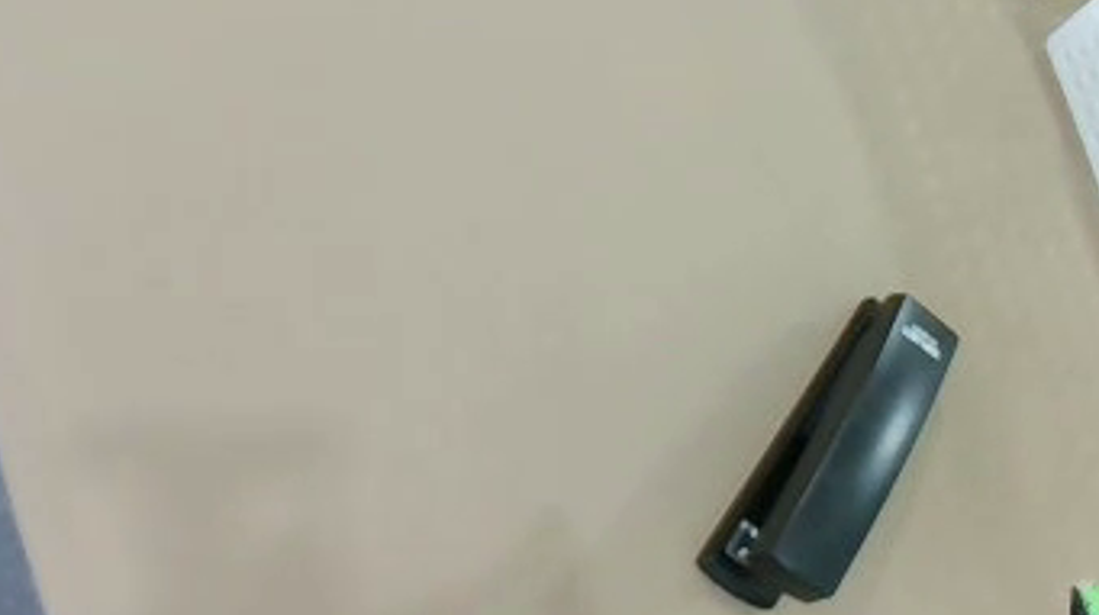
Where along the depth axis is the stapler, counting from the camera (millimeters)? Roughly is fine.
378 millimeters
How long is the stapler at its longest point (millimeters)? Roughly is fine.
120 millimeters
